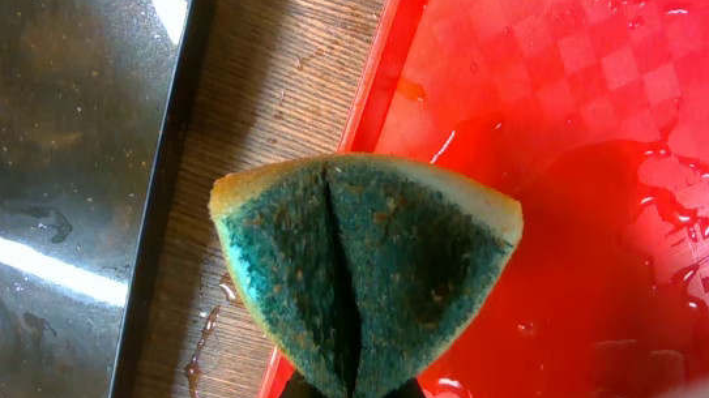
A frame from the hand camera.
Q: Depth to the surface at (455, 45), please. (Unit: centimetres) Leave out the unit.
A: 15.2
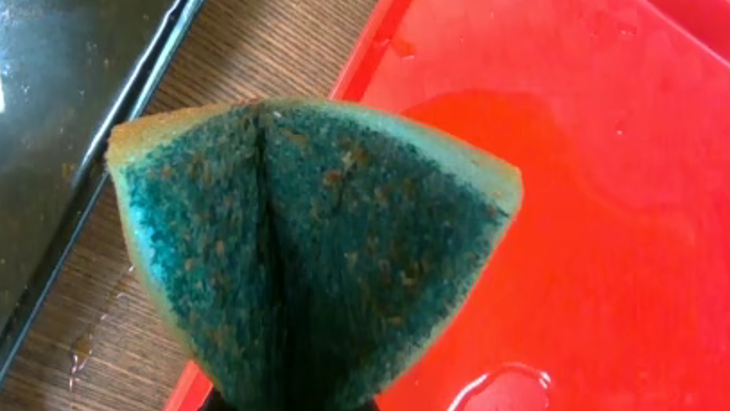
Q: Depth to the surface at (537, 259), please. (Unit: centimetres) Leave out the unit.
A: 23.8
